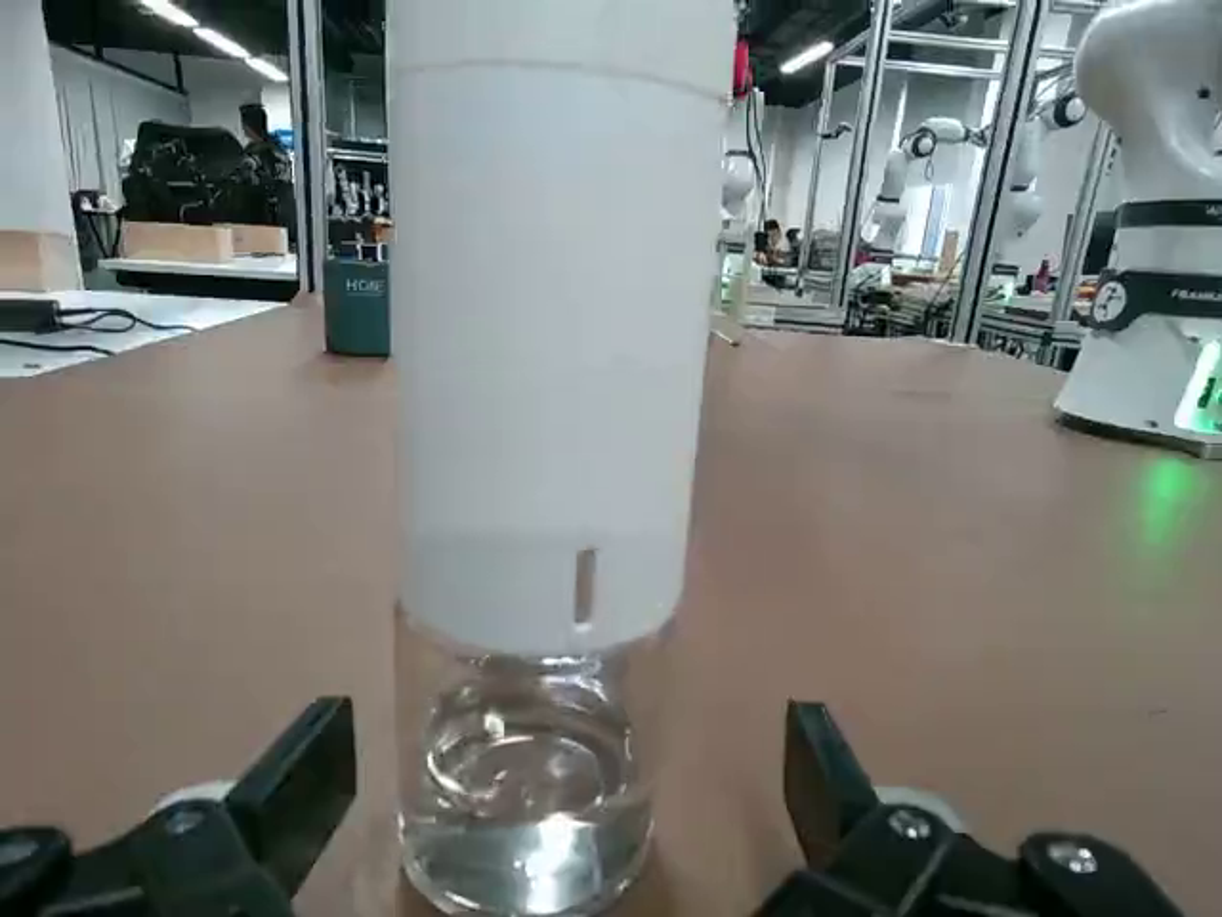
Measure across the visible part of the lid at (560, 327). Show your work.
True size ≈ 5.8 cm
Edge pixels: (392, 327), (707, 327)
Size in pixels = 707 - 392 = 315 px
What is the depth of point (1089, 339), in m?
0.716
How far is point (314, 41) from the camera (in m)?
1.144
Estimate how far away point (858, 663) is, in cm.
27.6
